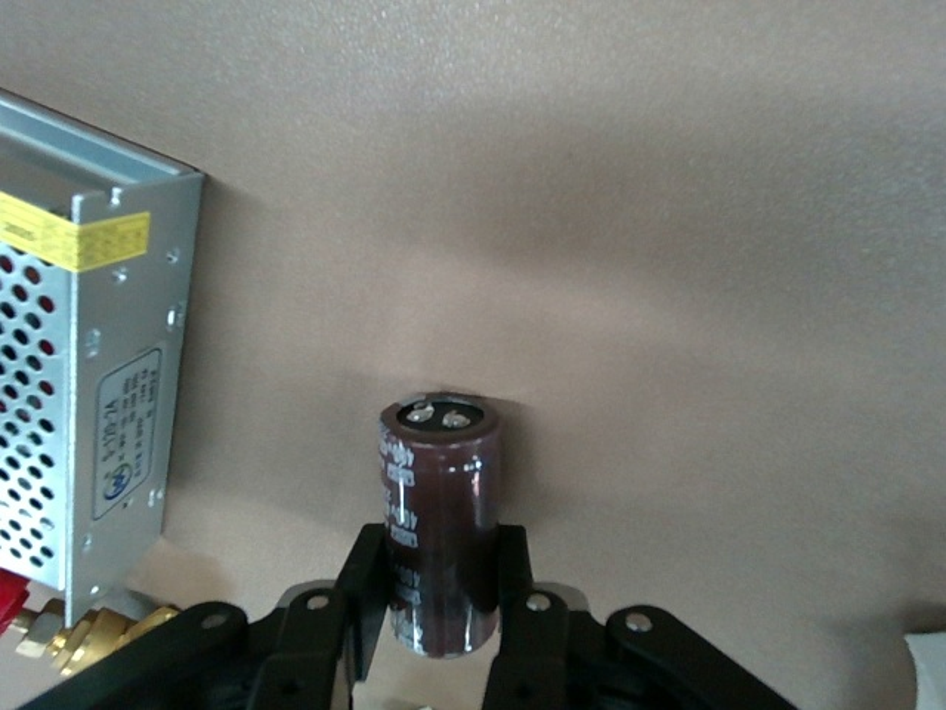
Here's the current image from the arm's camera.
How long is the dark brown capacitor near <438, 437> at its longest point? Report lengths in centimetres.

Maybe 6.7 centimetres.

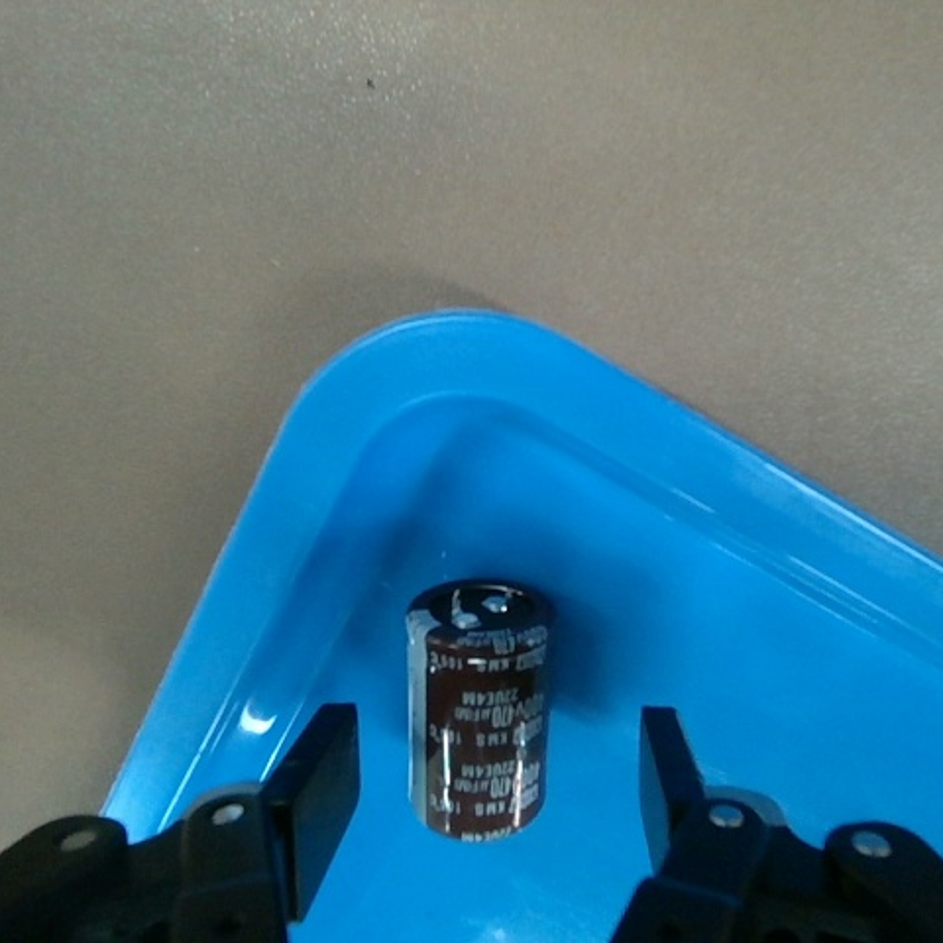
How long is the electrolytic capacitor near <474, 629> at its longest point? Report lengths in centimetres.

Maybe 5.2 centimetres.

